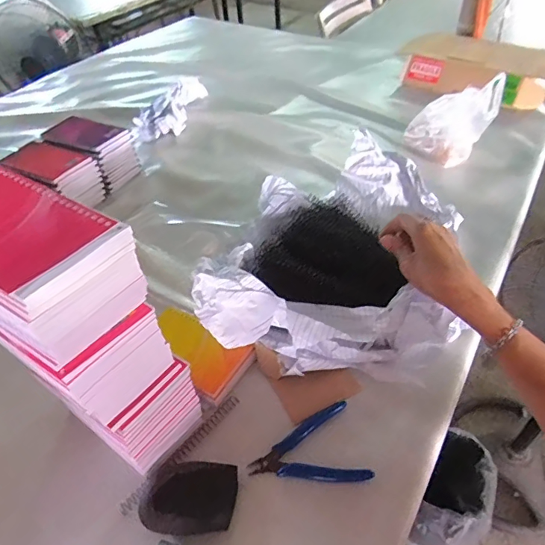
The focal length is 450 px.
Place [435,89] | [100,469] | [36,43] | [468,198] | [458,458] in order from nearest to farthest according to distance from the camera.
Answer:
[100,469]
[468,198]
[458,458]
[435,89]
[36,43]

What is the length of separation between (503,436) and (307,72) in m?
1.155

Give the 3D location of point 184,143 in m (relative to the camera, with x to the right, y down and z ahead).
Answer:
(-0.173, -0.254, 0.928)

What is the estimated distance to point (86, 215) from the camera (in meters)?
0.318

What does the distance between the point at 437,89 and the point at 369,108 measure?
0.166 meters

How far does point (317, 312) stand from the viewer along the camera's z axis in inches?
20.21

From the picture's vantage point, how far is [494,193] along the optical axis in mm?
762

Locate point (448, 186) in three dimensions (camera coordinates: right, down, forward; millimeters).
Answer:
(309, -150, 777)

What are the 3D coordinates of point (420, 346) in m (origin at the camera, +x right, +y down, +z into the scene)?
(0.168, 0.083, 0.494)

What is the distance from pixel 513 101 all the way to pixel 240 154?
0.581m

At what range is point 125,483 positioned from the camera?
0.454 meters

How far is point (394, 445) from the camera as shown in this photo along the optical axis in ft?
1.486

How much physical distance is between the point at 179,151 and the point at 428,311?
2.009ft

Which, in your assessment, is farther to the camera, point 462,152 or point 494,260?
point 462,152

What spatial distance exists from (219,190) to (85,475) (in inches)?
20.49

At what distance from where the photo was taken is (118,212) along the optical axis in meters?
0.801

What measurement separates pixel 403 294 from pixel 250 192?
16.19 inches

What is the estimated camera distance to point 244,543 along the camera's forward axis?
402 millimetres

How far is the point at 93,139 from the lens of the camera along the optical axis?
790 mm

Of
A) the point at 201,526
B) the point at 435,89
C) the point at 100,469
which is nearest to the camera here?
the point at 201,526

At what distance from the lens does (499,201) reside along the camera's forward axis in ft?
2.458

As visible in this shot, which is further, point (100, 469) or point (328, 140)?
point (328, 140)

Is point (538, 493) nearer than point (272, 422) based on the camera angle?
No
